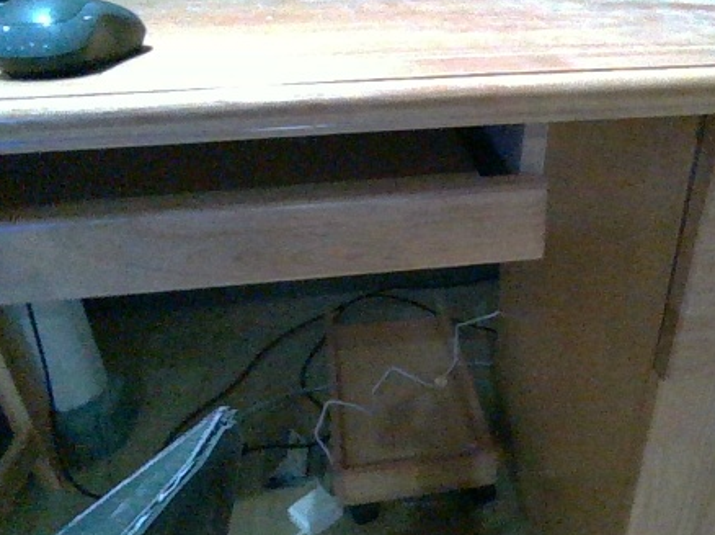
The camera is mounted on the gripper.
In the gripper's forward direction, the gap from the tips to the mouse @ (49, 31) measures 26.4 centimeters.
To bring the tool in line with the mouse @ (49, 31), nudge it left.
